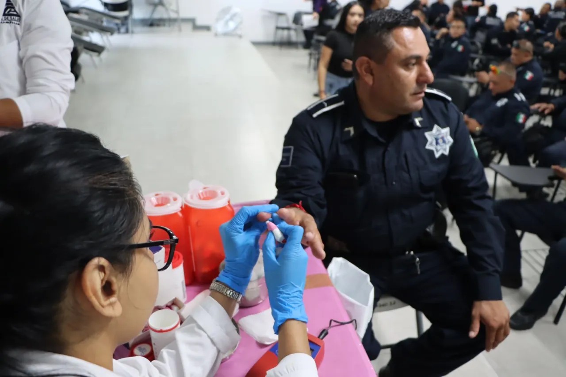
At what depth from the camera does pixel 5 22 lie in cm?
115

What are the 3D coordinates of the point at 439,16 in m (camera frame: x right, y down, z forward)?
(3.53, -3.90, 8.98)

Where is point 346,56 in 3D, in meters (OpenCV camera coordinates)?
(0.60, -1.23, 3.71)

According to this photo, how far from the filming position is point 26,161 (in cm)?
51

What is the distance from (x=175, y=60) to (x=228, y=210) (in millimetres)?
6262

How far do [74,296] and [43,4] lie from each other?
40.5 inches

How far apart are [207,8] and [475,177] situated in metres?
10.0

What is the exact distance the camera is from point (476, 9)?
948 cm

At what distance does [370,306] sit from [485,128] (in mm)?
2886

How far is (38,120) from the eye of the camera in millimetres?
1214

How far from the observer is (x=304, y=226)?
1157 mm

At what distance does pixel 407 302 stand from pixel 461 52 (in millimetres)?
5045

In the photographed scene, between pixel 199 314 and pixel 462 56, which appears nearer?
pixel 199 314

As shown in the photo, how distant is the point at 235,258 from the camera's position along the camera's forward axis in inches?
37.1

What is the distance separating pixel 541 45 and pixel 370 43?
725 cm

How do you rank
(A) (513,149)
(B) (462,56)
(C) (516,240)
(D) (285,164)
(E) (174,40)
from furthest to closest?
(E) (174,40) → (B) (462,56) → (A) (513,149) → (C) (516,240) → (D) (285,164)

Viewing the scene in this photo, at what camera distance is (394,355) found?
162 centimetres

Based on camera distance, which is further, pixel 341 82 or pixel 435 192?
pixel 341 82

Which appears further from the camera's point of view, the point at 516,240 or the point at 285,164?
the point at 516,240

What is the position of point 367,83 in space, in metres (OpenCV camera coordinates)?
(0.31, -0.39, 1.47)

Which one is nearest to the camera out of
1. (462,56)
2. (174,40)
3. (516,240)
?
(516,240)

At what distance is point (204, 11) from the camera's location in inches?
398

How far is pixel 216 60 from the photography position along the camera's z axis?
6.86 metres
